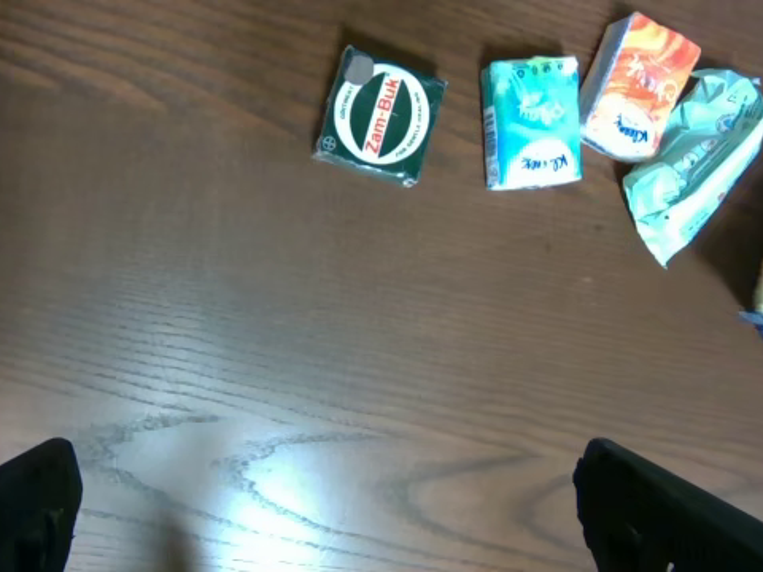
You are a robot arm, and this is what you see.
### Set the gripper width for the teal packet seen at (x=530, y=86): how wide is it? [inches] Digits only.
2.2

### Report the point-to-point distance between the teal packet seen at (x=530, y=86) and the orange packet seen at (x=642, y=65). [inches] Digits only.
2.8

